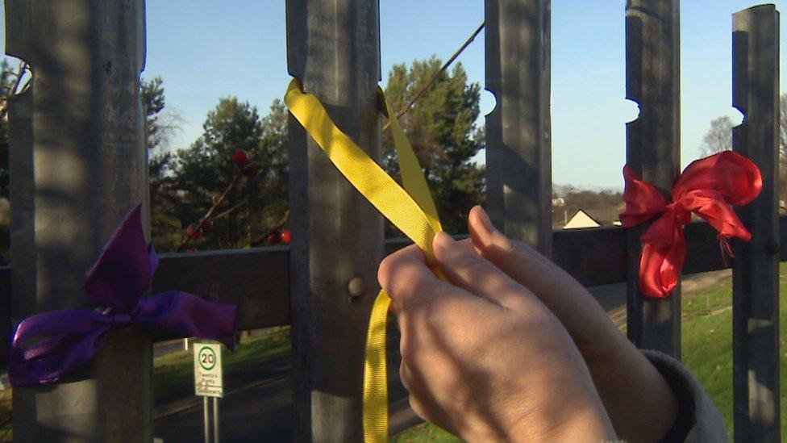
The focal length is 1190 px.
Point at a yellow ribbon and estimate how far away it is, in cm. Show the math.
Position in the image: (393, 208)
Edge pixels: (377, 89), (387, 437)
Apparent size = sqrt((387 - 377)^2 + (437 - 89)^2) = 348 px
Real size: about 24.0 cm
Distance = focal length * real size / apparent size = 1190 * 24.0 / 348 = 82.1 cm
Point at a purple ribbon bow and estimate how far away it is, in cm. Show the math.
Position in the image: (119, 310)
Edge pixels: (11, 352), (231, 303)
Apparent size = sqrt((231 - 11)^2 + (352 - 303)^2) = 225 px
Real size: about 16.8 cm
Distance = focal length * real size / apparent size = 1190 * 16.8 / 225 = 88.9 cm
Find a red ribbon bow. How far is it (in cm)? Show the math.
Position in the image: (688, 198)
Edge pixels: (639, 262), (747, 159)
Apparent size = sqrt((747 - 639)^2 + (262 - 159)^2) = 149 px
Real size: about 16.5 cm
Distance = focal length * real size / apparent size = 1190 * 16.5 / 149 = 131.8 cm
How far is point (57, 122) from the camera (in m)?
0.890
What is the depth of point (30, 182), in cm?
89.8
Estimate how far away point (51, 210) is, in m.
0.894
